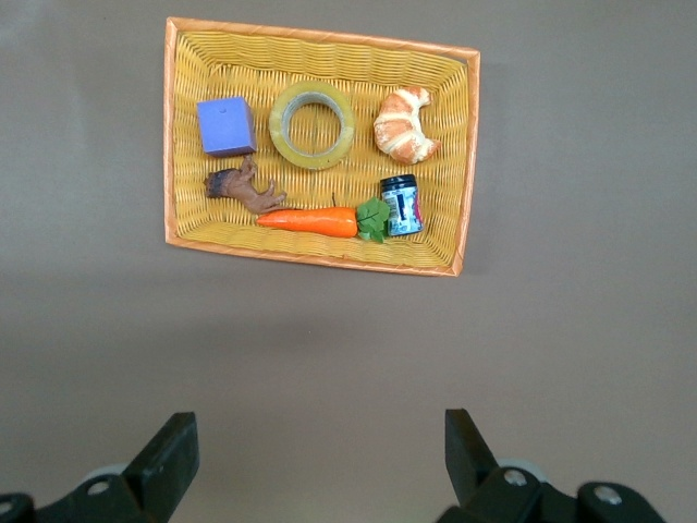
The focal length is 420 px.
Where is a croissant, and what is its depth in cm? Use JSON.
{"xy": [400, 138], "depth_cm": 55.2}
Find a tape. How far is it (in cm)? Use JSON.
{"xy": [303, 93], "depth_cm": 55.2}
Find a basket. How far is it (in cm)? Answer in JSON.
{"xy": [214, 59], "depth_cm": 56.4}
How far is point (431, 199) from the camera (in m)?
0.602
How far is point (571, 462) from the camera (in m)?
0.649
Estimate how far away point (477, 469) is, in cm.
11.4
